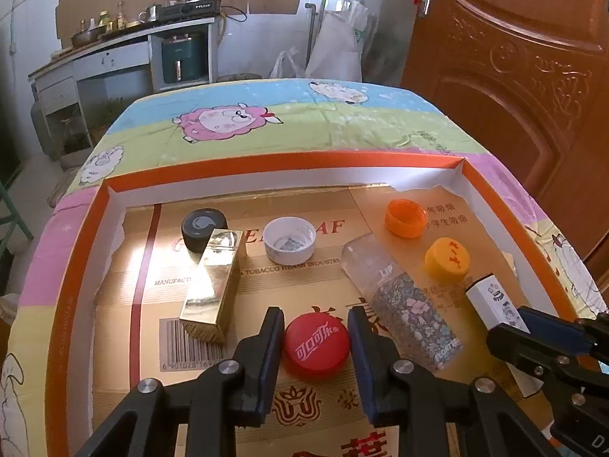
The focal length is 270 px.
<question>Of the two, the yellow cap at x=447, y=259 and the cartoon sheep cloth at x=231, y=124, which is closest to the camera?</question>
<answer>The yellow cap.</answer>
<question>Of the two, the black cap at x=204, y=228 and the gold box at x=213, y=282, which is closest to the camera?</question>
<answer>The gold box.</answer>
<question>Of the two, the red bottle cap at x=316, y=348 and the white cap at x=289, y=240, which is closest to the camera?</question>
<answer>The red bottle cap.</answer>
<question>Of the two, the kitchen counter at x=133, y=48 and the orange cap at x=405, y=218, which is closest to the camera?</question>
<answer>The orange cap.</answer>
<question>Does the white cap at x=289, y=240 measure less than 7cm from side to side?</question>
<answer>Yes.</answer>
